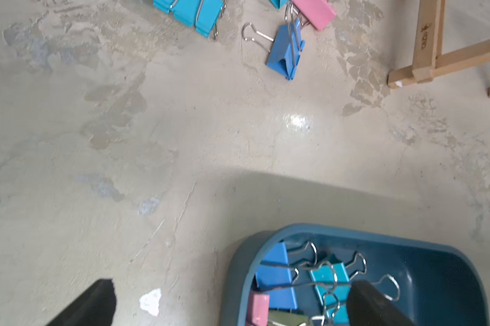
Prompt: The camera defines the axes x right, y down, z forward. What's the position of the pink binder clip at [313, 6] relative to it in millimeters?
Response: (88, -146, 286)

